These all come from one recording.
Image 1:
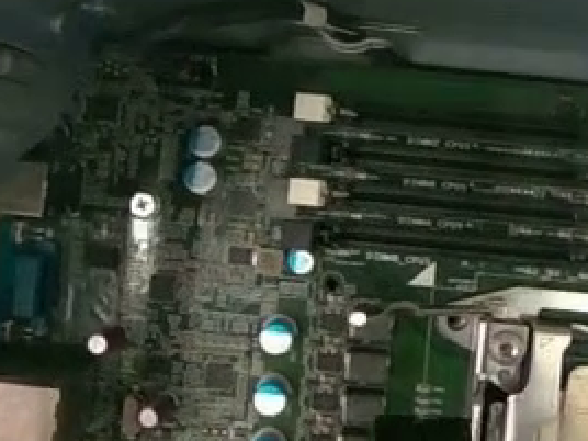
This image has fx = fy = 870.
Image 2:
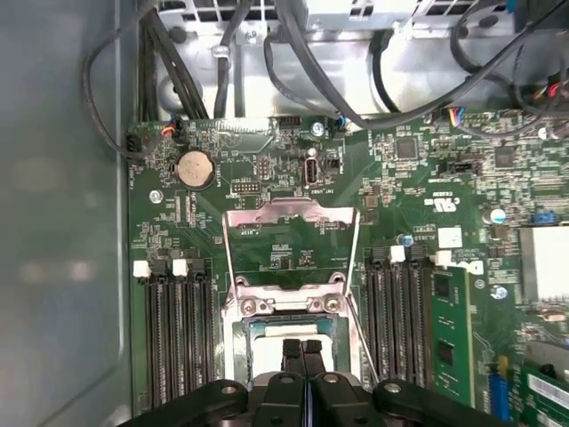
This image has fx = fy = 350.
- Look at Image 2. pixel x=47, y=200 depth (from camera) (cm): 13.5
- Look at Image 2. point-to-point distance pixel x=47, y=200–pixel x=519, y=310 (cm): 24.4
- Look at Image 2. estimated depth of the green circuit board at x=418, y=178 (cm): 20.5
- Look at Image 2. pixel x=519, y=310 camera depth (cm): 20.1
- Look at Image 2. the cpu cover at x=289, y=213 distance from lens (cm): 20.2
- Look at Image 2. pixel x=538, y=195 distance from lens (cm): 20.5
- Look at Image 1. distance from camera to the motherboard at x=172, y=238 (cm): 22.7
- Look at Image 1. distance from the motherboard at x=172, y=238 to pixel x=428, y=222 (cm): 6.5
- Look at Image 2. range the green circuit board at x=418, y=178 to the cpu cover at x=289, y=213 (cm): 7.8
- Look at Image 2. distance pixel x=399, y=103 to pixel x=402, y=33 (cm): 4.6
